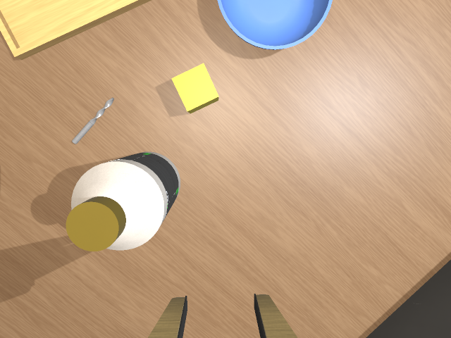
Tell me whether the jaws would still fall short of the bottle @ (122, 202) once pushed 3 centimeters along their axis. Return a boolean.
true
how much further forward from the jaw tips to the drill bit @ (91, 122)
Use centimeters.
The drill bit @ (91, 122) is 18 centimeters ahead.
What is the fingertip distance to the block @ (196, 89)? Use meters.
roughly 0.19 meters
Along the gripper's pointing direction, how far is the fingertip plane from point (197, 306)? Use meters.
That'd be 0.18 meters.
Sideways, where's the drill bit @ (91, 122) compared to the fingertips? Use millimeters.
129 millimeters to the left.
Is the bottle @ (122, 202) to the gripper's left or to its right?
Pretty sure it's left.
